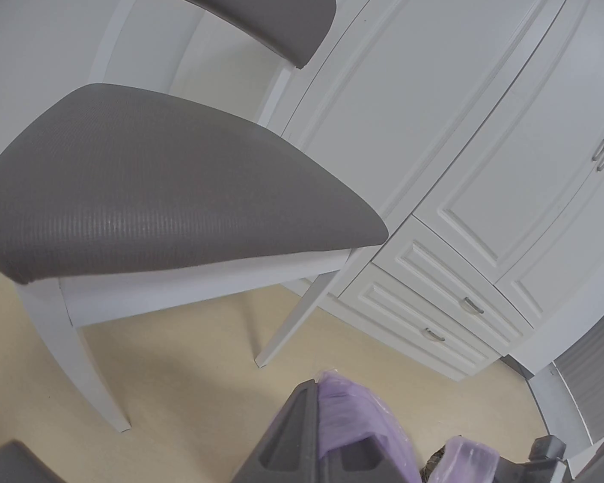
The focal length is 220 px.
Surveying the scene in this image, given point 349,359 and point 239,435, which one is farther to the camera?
point 349,359

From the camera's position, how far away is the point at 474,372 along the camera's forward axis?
2.400 ft

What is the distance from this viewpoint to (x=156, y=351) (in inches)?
15.39

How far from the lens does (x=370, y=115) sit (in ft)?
1.62

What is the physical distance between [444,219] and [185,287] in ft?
2.05

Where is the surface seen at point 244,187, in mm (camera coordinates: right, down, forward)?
(-39, -36, 147)

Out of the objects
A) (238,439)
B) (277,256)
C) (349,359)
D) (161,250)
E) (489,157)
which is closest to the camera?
(161,250)

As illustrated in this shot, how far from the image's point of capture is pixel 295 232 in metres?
0.15

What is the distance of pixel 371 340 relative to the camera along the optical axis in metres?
0.76

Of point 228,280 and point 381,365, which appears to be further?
point 381,365

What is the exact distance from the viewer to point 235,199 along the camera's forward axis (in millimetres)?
128

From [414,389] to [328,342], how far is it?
0.39 m

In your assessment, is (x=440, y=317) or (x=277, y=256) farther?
(x=440, y=317)

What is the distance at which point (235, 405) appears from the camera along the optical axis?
381 mm

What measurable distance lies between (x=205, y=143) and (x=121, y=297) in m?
0.14

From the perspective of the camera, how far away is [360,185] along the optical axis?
567mm

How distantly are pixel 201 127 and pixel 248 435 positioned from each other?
52.1 centimetres

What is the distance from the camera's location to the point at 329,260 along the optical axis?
0.28 meters

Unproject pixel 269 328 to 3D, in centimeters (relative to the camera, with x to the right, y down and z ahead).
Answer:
(-9.4, 24.5, 59.8)

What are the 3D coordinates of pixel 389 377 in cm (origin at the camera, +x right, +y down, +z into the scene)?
(30.4, 46.9, 64.5)

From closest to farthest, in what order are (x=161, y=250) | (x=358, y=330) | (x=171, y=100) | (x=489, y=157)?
(x=161, y=250) < (x=171, y=100) < (x=489, y=157) < (x=358, y=330)

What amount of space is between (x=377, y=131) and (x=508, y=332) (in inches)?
35.04

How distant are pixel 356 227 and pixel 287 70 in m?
0.42
